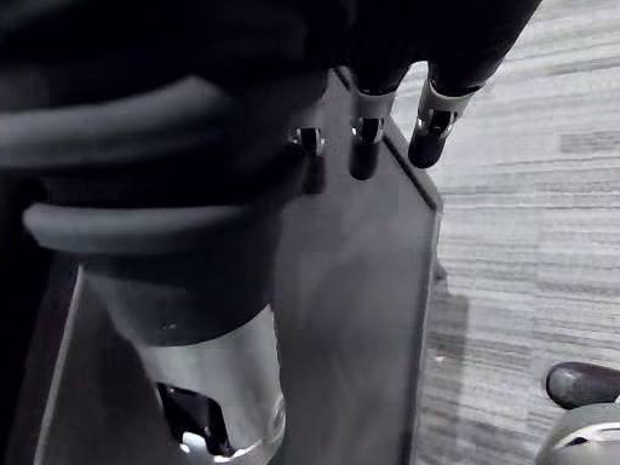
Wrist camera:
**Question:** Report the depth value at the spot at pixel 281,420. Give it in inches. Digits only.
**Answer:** 3.7

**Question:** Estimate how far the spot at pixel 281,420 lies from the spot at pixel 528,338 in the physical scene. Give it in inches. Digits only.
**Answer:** 22.2

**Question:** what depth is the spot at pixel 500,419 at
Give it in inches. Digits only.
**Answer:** 20.7

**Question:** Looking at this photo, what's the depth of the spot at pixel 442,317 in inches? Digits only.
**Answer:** 23.7

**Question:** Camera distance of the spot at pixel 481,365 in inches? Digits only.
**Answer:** 21.9

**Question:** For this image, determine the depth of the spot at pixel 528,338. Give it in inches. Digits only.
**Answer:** 21.1

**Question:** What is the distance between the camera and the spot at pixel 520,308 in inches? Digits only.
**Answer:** 21.7

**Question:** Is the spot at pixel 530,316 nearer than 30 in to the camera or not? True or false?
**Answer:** True

